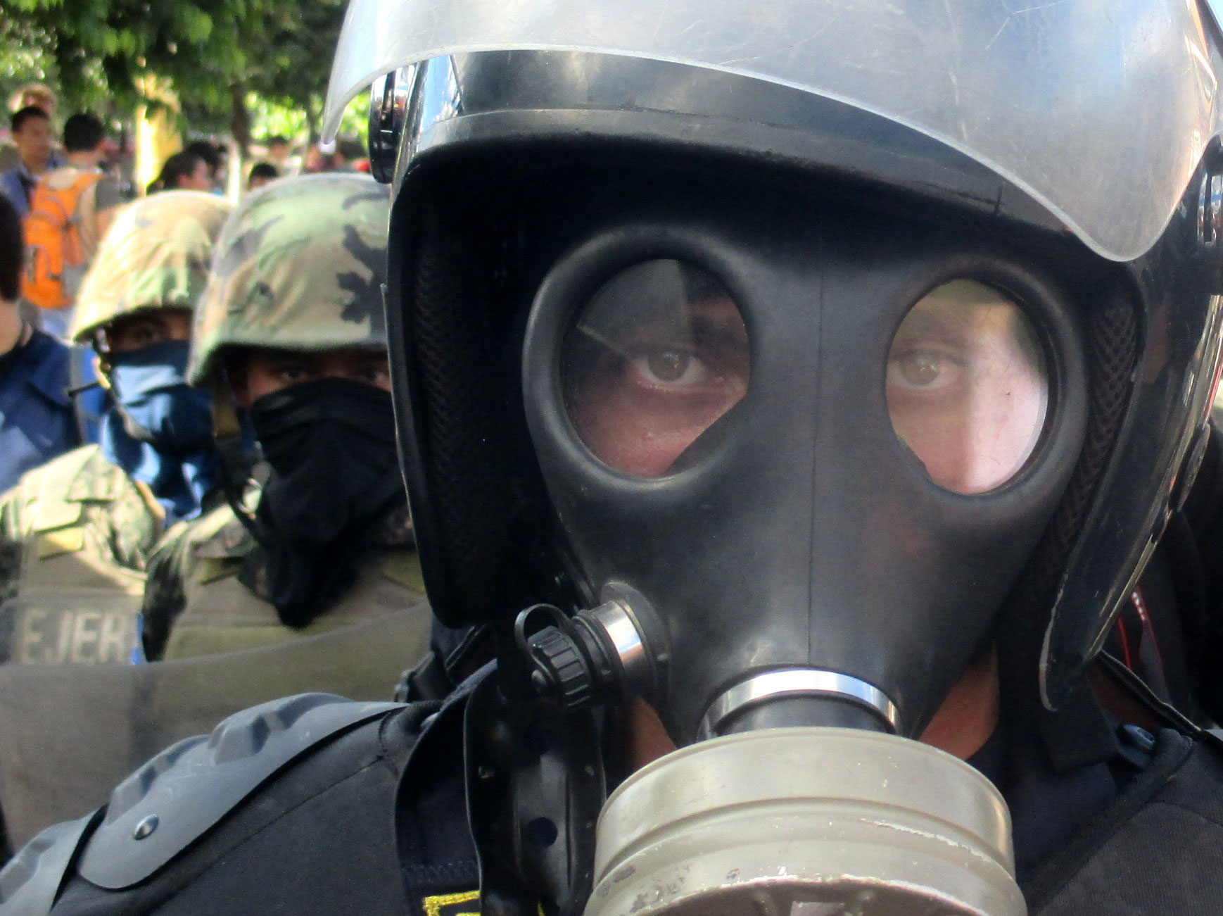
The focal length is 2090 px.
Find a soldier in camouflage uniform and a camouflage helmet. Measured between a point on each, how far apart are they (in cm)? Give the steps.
Soldier in camouflage uniform: pixel (301, 428), depth ≈ 202.6 cm
Camouflage helmet: pixel (296, 270), depth ≈ 207.2 cm
Gap in the image plane ≈ 15.8 cm
Depth gap = 207.2 - 202.6 = 4.6 cm
Distance = √(gap in the image plane² + depth gap²) = √(15.8² + 4.6²) = 16.5 cm
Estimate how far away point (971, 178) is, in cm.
123.6
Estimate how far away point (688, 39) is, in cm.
122.1
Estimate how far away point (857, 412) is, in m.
1.234
